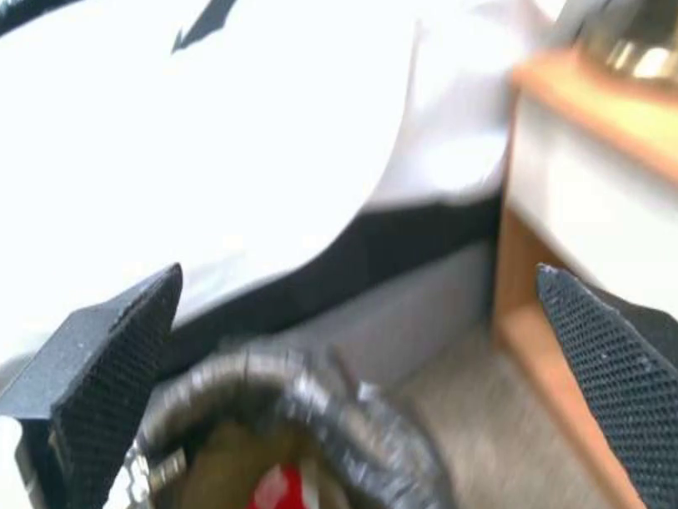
foreground pick, point (459, 90) vs point (656, 422) = point (656, 422)
point (484, 459) depth (from camera) (centimetres) = 68
straight-line distance point (331, 63) to point (459, 90) (centimetres) = 19
3D distance between point (590, 360) and point (656, 422) (centimetres) = 2
